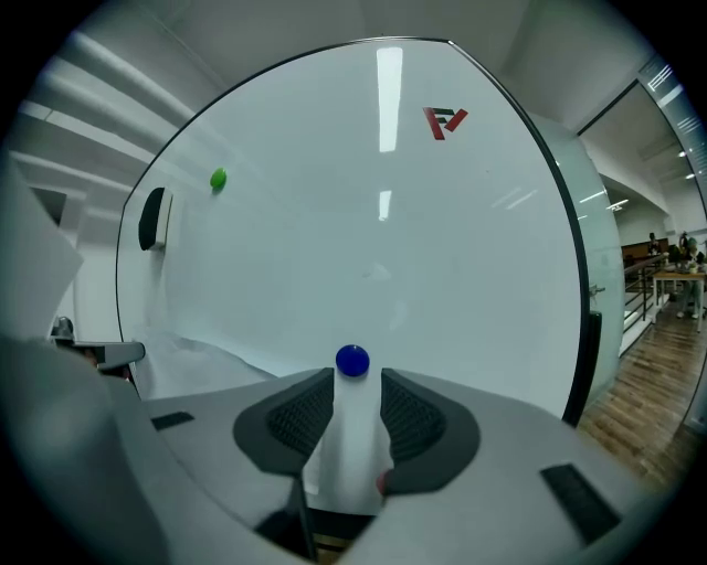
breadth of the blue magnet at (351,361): 2.9 centimeters
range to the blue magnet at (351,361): 13.6 centimeters
